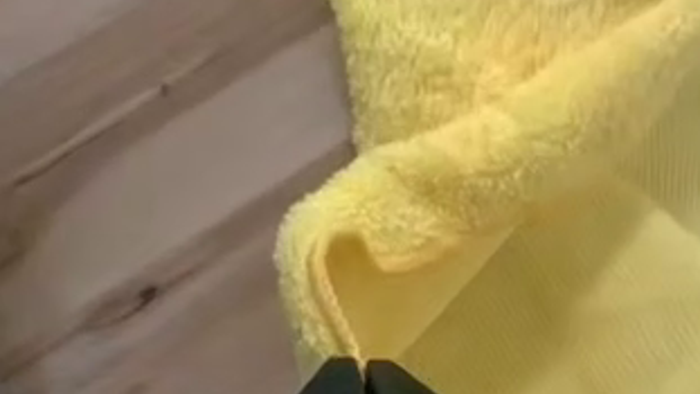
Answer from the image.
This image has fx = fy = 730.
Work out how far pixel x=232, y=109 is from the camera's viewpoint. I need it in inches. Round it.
9
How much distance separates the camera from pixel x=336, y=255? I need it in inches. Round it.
6
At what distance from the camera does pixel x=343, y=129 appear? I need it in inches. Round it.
9
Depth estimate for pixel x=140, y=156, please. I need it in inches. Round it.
9
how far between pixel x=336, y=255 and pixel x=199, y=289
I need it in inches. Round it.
3
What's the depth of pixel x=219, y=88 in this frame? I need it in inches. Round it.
9
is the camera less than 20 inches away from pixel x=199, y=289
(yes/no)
Yes
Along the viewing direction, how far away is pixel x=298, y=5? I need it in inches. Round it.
9
